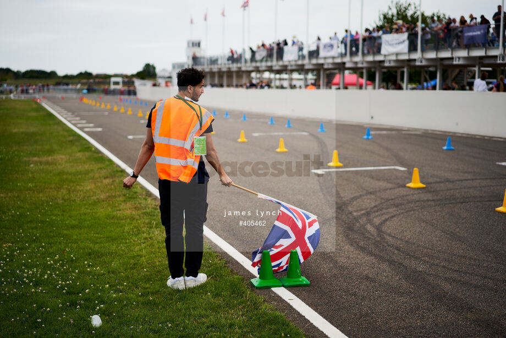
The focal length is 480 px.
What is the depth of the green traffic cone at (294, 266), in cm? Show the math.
Opposite edges: (295, 249), (295, 287)
Actual size ≈ 36.9 cm
Apparent size = 287 - 249 = 38 px
Depth = focal length × actual size / apparent size = 480 × 36.9 / 38 = 466.1 cm
